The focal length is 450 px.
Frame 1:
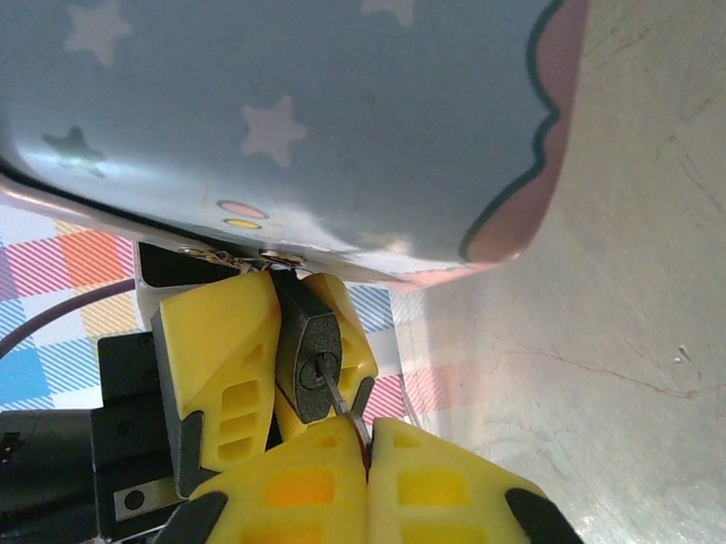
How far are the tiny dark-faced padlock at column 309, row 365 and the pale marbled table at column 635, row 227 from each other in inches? They're about 3.5 inches apart.
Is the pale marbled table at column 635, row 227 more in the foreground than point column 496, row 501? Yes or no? no
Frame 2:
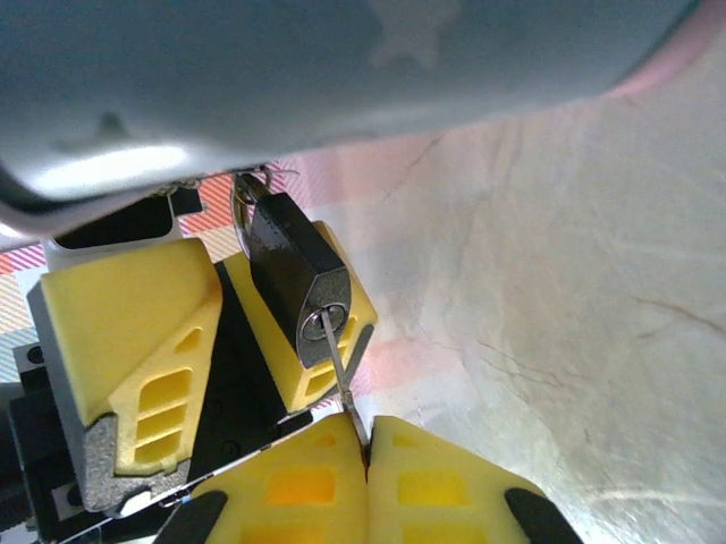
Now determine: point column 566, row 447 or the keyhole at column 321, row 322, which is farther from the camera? That would be the keyhole at column 321, row 322.
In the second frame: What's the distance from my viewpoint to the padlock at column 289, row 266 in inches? Depth: 4.5 inches.
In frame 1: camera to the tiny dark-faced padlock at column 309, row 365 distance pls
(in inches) Depth: 4.3 inches.
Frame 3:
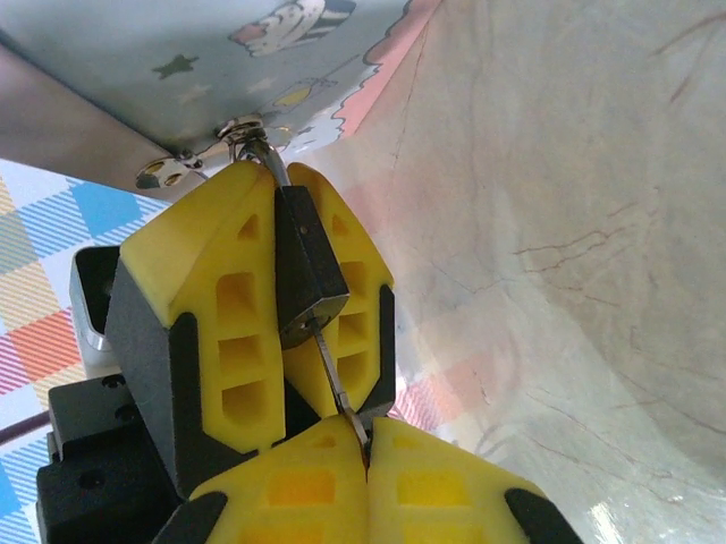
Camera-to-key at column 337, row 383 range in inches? Its depth is about 4.0 inches.
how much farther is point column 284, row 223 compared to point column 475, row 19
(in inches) 0.9 inches behind.
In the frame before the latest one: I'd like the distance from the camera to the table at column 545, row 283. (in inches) 2.9 inches, roughly.
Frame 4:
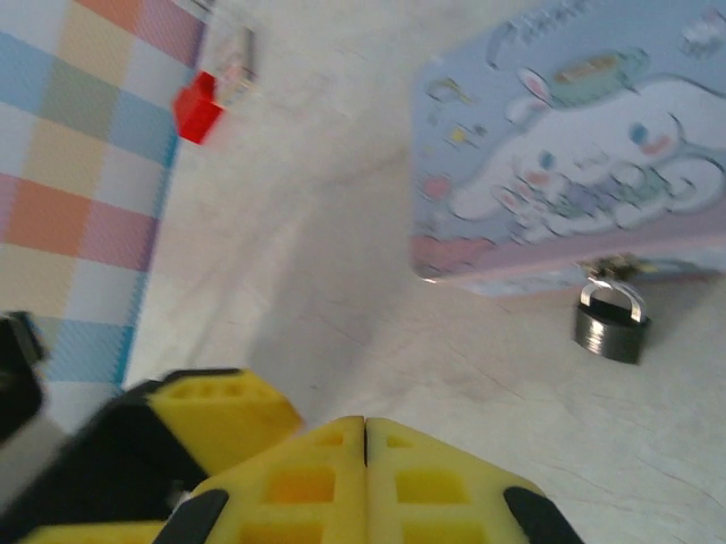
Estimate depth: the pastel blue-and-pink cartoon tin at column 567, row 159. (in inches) 7.3 inches, roughly.
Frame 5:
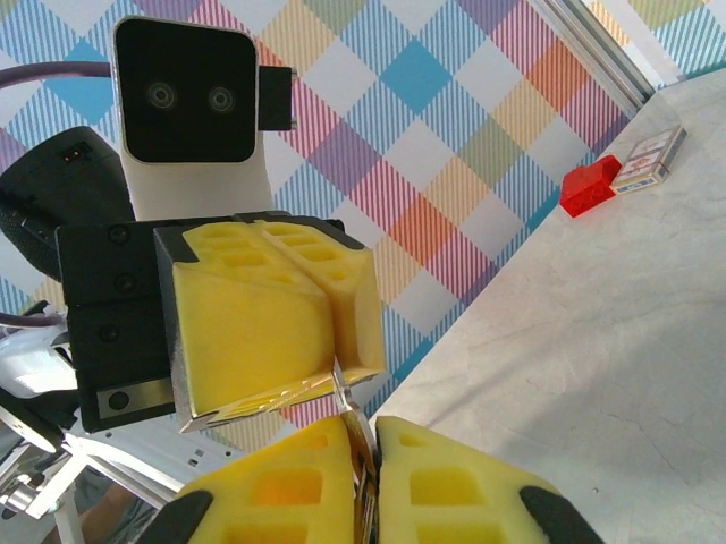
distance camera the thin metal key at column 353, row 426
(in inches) 3.2 inches or so.
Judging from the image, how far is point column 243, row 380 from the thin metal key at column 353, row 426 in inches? About 1.0 inches apart.
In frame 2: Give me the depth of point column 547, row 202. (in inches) Looks like 2.7 inches.
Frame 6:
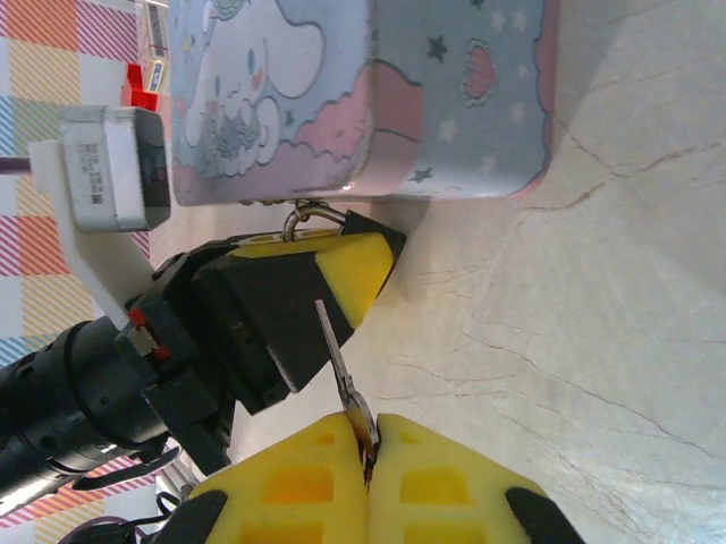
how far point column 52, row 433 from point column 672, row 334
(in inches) Straight line: 8.2 inches.
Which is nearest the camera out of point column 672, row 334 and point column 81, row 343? I'd say point column 672, row 334.
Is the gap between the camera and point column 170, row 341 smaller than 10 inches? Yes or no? yes
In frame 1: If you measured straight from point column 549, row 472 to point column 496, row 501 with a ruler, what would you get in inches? Best guess: 6.2 inches.
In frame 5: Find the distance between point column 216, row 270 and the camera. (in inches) Roughly 3.7 inches from the viewpoint.
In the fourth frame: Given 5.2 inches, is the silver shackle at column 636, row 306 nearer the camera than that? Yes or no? no
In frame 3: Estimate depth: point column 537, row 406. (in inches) Roughly 4.8 inches from the viewpoint.
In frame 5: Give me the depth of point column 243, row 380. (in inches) Around 3.5 inches.
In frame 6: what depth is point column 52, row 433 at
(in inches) About 6.5 inches from the camera.
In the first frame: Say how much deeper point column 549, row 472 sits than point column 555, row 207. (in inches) Point column 549, row 472 sits 1.8 inches further back.
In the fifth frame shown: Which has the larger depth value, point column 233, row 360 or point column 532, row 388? My answer is point column 532, row 388.
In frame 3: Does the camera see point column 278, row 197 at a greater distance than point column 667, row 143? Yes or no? yes
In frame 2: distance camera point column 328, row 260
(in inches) About 4.2 inches from the camera.
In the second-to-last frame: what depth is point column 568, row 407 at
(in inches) It's 15.7 inches away.
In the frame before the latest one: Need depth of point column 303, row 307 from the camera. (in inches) Estimated at 3.4 inches.
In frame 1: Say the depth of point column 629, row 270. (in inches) That's 4.5 inches.
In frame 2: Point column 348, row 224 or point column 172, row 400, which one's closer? I'd say point column 172, row 400.
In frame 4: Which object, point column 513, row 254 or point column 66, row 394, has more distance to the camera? I'd go with point column 66, row 394.
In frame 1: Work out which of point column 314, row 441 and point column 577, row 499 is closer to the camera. It's point column 314, row 441.
